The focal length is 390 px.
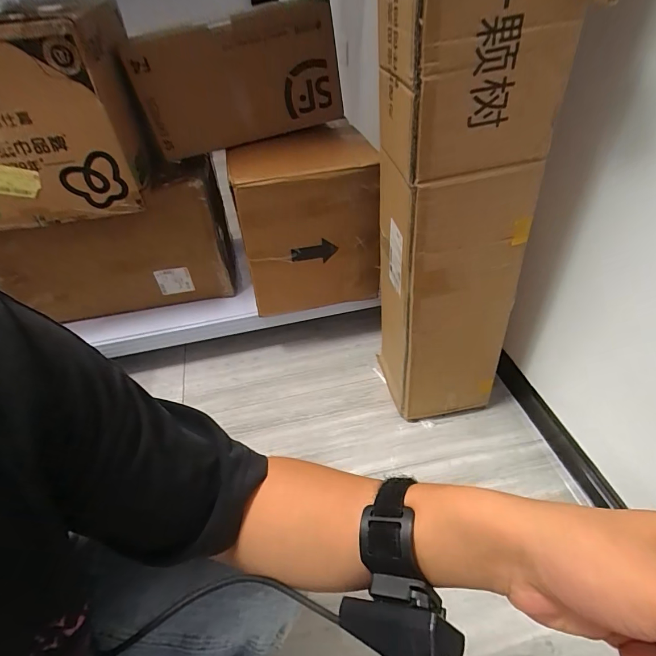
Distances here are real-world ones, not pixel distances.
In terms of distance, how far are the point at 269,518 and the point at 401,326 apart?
28.61 inches

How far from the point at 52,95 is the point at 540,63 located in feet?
2.269

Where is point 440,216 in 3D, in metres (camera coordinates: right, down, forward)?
(0.164, -0.162, 0.566)

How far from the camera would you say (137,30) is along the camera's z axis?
0.815 meters

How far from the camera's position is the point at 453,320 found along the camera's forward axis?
71.5 centimetres

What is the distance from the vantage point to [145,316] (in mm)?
964

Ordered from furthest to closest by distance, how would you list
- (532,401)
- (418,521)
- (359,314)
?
1. (359,314)
2. (532,401)
3. (418,521)

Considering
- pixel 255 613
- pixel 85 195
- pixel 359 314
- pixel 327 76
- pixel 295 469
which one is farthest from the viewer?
pixel 359 314

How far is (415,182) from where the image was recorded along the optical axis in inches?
20.51

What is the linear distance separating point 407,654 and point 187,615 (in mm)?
219

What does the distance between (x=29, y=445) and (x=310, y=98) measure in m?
0.833

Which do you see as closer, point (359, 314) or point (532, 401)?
point (532, 401)

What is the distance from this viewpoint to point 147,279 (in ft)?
3.098

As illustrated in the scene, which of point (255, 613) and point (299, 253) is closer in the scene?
point (255, 613)

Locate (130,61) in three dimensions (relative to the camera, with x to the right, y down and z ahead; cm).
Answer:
(-36.0, -48.5, 70.6)

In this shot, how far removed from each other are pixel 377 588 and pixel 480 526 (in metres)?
0.079

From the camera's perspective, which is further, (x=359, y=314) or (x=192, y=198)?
(x=359, y=314)

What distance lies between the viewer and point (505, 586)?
0.198m

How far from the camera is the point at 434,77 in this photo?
44.9 centimetres

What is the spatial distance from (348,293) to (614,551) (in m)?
0.811

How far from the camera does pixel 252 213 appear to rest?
764 mm

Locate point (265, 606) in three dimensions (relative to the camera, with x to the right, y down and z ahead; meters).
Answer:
(-0.056, 0.250, 0.348)

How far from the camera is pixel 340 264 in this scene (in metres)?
0.888
